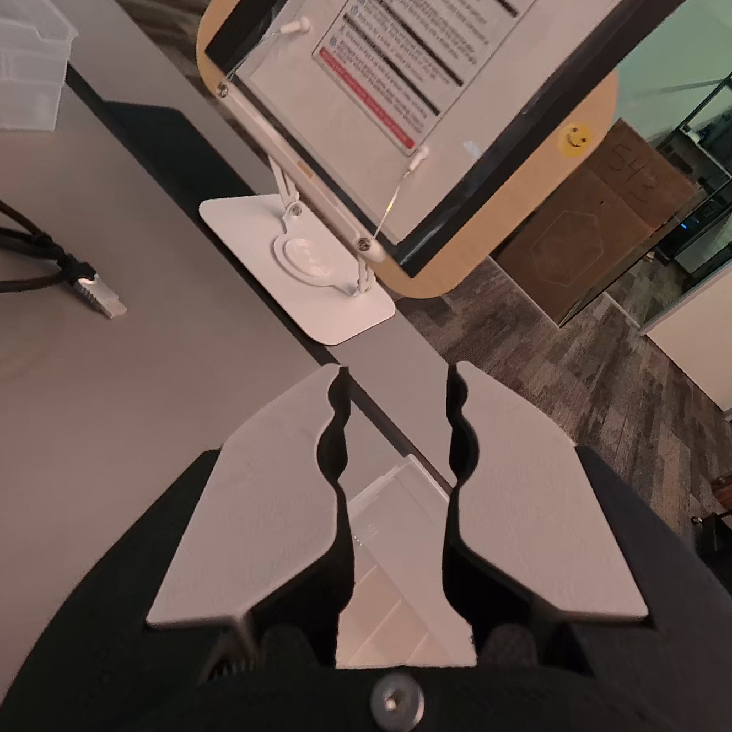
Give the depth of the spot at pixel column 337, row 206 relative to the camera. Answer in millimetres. Looks like 401 mm.
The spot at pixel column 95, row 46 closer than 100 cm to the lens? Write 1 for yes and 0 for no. 1
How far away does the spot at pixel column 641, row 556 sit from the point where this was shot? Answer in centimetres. Somewhere near 6.5 cm.
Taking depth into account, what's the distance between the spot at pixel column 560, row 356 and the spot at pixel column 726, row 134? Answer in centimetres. Straight line: 456.2 cm.
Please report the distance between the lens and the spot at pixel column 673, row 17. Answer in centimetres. 488.1 cm from the camera.
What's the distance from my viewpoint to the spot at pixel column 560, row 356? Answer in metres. The spot at pixel column 560, row 356 sits about 2.455 m away.
